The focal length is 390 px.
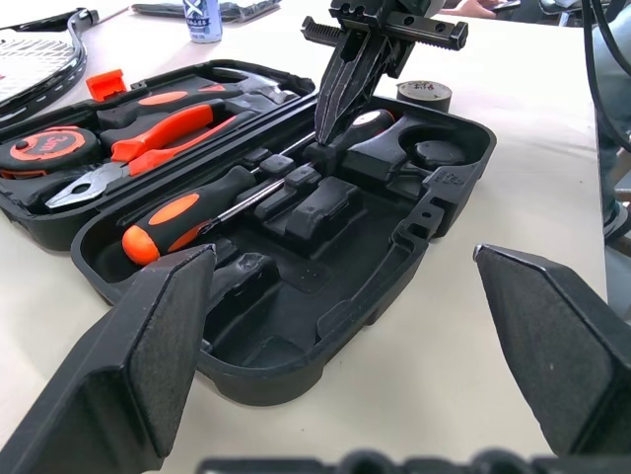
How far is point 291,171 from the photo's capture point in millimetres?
225

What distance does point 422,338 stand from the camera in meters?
0.163

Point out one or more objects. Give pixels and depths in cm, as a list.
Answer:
- screwdriver [366,133]: 26.1 cm

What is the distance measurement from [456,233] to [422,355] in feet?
0.275

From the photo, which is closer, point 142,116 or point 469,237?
point 469,237

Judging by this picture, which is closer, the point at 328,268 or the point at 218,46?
the point at 328,268

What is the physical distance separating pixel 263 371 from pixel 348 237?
0.097 m

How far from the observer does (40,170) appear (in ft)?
0.752

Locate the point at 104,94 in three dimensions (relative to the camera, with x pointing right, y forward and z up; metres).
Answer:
(-0.168, 0.304, 0.115)

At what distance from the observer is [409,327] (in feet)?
0.548

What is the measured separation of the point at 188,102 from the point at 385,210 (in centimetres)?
18.0

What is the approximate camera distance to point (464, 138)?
0.264 metres

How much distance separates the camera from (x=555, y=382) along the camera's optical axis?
2.76 inches

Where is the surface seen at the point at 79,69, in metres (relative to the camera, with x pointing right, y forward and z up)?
(-0.235, 0.380, 0.168)

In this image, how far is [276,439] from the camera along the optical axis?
0.433 ft

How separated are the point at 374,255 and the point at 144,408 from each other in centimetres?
14.9

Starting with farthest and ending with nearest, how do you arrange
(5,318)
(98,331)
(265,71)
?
(265,71)
(5,318)
(98,331)

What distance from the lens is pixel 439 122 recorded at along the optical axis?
0.907ft
